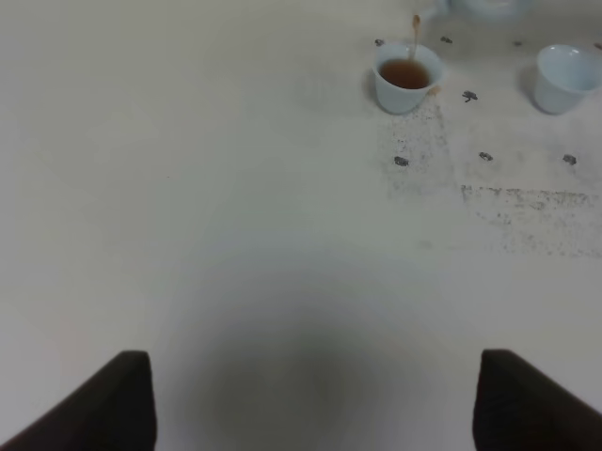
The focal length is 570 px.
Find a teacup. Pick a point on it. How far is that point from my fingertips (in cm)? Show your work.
Where the fingertips would meet: pixel (321, 368), depth ≈ 12.4 cm
Teacup: pixel (562, 78), depth ≈ 49.8 cm
Ahead = object depth - fingertip depth = 49.8 - 12.4 = 37.4 cm
Right of the fingertips ≈ 21.8 cm
Down from the fingertips ≈ -16.0 cm
Total distance = √(ahead² + right² + down²) = √(37.4² + 21.8² + (-16.0)²) = 46.2 cm
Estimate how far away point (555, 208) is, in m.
0.436
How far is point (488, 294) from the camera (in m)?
0.387
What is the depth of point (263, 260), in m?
0.387
